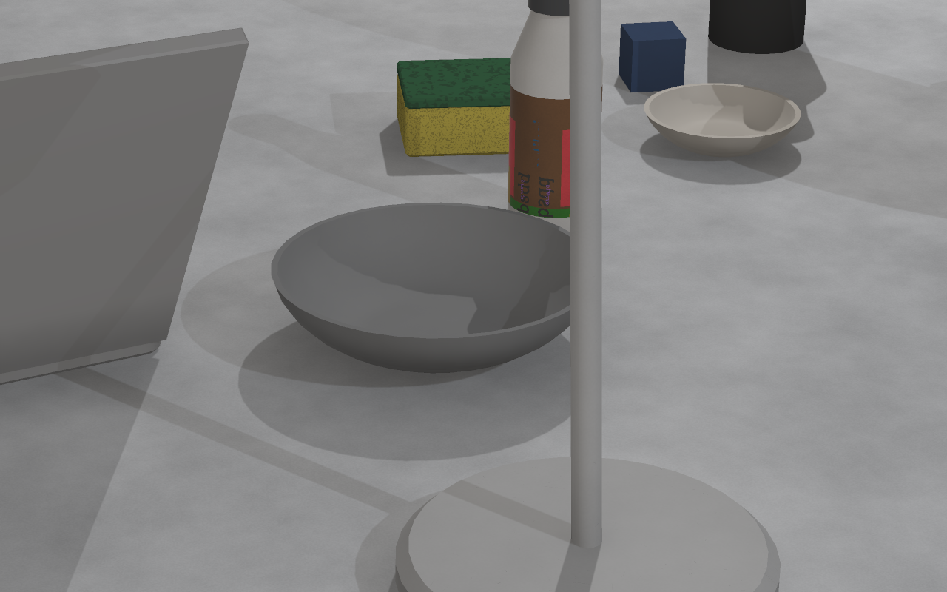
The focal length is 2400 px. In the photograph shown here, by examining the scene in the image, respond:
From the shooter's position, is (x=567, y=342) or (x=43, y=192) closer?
(x=43, y=192)

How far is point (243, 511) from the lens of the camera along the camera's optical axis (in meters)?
0.970

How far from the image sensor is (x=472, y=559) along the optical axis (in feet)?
2.966

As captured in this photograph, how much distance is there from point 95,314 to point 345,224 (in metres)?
0.150

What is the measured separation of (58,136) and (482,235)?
0.286m

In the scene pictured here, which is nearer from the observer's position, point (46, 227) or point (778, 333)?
point (46, 227)

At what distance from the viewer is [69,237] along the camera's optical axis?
0.995 meters

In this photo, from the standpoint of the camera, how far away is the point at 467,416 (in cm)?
104.6

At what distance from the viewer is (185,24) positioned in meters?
1.525

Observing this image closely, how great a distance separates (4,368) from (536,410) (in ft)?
0.774

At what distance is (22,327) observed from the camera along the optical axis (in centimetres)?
103.9

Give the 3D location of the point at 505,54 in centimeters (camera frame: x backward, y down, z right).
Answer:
(-147.9, -14.9, 2.0)

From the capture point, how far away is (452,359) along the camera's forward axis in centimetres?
104.4

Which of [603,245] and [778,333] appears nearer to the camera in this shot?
[778,333]

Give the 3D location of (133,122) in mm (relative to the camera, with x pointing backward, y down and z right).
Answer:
(-946, -68, -134)

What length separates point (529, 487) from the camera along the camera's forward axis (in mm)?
954

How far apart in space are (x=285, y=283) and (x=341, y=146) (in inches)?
9.67

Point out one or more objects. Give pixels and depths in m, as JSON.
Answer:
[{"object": "bowl", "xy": [428, 285], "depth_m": 1.155}]
